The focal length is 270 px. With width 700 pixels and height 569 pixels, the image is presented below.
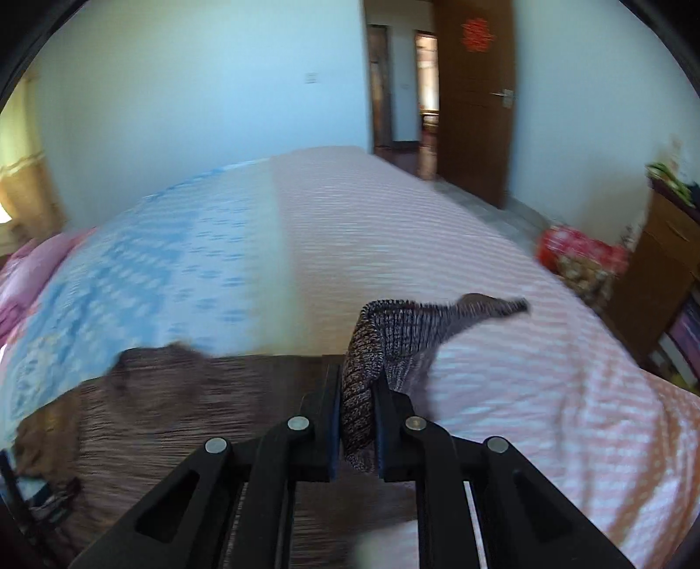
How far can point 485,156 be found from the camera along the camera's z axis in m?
1.761

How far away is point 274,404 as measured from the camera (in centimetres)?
22.7

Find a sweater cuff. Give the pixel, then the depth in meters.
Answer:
(385,333), 0.136 meters

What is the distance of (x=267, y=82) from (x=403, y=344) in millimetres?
2081

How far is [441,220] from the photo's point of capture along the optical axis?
482 mm

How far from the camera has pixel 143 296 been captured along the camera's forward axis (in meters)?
0.381

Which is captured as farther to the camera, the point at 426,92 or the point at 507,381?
the point at 426,92

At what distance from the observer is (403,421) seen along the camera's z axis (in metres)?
0.077

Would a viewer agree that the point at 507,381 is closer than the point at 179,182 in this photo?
Yes

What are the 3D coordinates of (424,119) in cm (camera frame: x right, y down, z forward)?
(110.0, -284.7, 337.4)

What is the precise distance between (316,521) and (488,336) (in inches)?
10.07

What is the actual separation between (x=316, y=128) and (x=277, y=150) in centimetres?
33.9

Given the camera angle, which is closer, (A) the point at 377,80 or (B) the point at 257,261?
(B) the point at 257,261

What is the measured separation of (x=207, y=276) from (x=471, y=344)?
403 millimetres

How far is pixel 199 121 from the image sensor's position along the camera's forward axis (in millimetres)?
1345

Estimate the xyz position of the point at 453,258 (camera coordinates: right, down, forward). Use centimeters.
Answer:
(15.4, -6.8, 38.9)

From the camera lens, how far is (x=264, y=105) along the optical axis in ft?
4.772

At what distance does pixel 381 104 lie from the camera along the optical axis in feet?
9.511
